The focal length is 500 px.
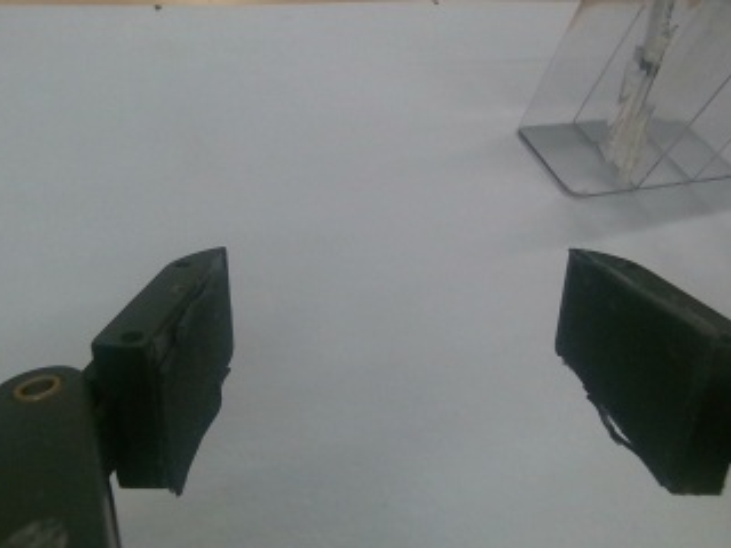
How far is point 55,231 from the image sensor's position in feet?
0.605

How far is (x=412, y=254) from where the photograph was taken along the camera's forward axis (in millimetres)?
212

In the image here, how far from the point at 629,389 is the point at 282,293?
0.130 metres

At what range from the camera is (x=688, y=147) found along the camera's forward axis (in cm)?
25.4

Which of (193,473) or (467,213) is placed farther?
(467,213)

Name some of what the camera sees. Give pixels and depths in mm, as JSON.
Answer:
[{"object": "organiser", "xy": [661, 103], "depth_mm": 223}]

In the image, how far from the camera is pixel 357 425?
0.161m

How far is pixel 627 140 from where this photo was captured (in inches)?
9.52

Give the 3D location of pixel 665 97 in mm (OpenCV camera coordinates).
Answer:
(131, -77, 220)

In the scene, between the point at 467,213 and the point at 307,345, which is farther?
the point at 467,213

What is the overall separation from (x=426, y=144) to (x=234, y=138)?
0.322ft

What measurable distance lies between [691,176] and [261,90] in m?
0.239

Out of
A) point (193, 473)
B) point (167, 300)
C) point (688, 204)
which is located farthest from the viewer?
point (688, 204)

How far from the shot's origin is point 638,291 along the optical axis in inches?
3.14

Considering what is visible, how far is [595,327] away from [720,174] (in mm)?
266

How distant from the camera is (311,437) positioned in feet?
0.512

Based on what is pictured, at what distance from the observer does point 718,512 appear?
0.166 meters

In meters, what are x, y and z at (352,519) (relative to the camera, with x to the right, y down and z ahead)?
(-0.004, 0.071, 0.144)
